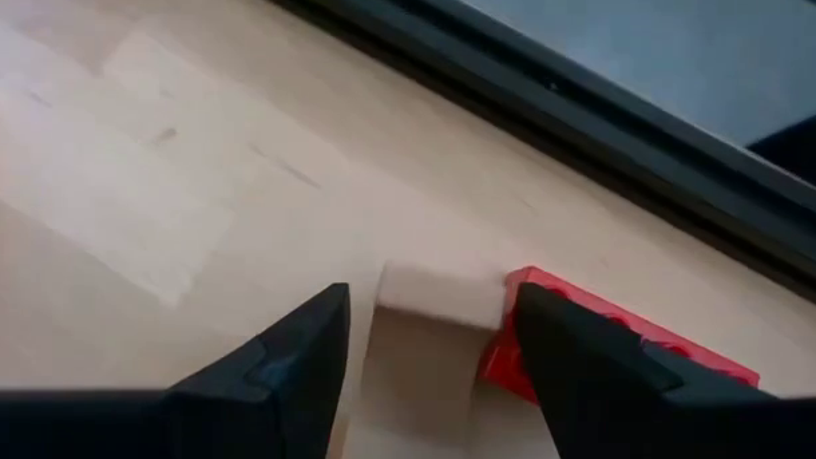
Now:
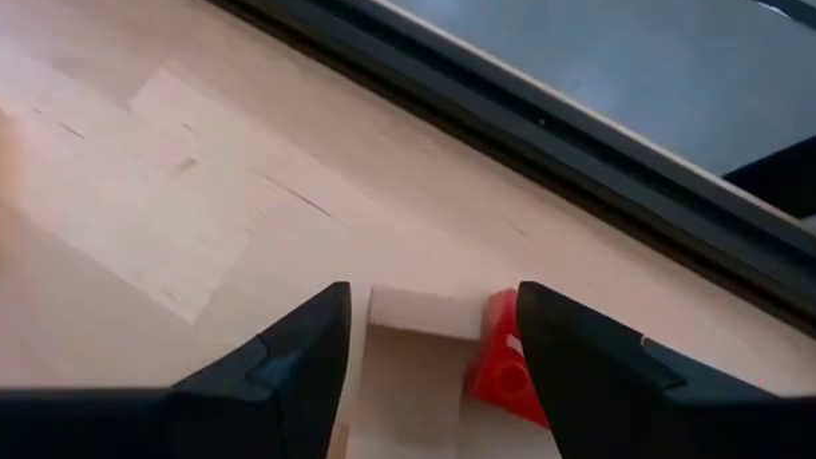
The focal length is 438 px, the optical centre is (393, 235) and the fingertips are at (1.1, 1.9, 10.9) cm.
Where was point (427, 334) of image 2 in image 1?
[437, 317]
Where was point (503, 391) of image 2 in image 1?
[518, 375]
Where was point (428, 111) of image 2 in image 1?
[428, 72]
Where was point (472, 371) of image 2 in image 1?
[486, 354]
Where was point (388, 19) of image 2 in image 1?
out of view
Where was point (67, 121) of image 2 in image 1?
[29, 86]
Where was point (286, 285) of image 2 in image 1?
[278, 265]
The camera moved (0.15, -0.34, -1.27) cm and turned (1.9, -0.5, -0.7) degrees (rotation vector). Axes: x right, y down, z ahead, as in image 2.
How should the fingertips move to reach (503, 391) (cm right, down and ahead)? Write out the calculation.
In image 1: (518, 375)
Lens distortion: small
Corrected for the turn = (518, 375) rotated by (-1.9, 0.5, 0.7) degrees = (522, 393)
Parallax in x = 522 - 503 = 19 px
Pixels from centre = 522 - 393 = 129 px
Depth = (focal length * move right - pixels from centre * move ahead) / parallax = (438 * 0.15 - 129 * (-1.27)) / 19 = (65.7 - (-163.83)) / 19 = 229.53 / 19 = 12.1 cm
Right of the camera = (x - centre x) * depth / focal length = (503 - 393) * 12.1 / 438 = 3.0 cm
Down from the camera = (y - centre y) * depth / focal length = (391 - 235) * 12.1 / 438 = 4.3 cm
Offset = (right, down, depth) - fingertips = (3.0, 4.3, 12.1) - (1.1, 1.9, 10.9) = (1.9, 2.4, 1.2) cm
Is that point where the fingertips would close? no
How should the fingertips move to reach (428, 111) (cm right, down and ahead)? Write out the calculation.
In image 1: (428, 72)
Lens distortion: small
Corrected for the turn = (428, 72) rotated by (-1.9, 0.5, 0.7) degrees = (433, 89)
Parallax in y = 89 - 111 = -22 px
Pixels from centre = 89 - 235 = -146 px
Depth = (focal length * move down - pixels from centre * move ahead) / parallax = (438 * (-0.34) - (-146) * (-1.27)) / (-22) = (-148.92 - 185.42) / (-22) = -334.34 / (-22) = 15.2 cm
Right of the camera = (x - centre x) * depth / focal length = (428 - 393) * 15.2 / 438 = 1.2 cm
Down from the camera = (y - centre y) * depth / focal length = (111 - 235) * 15.2 / 438 = -4.3 cm
Offset = (right, down, depth) - fingertips = (1.2, -4.3, 15.2) - (1.1, 1.9, 10.9) = (0.1, -6.2, 4.3) cm
Is that point where the fingertips would close? no
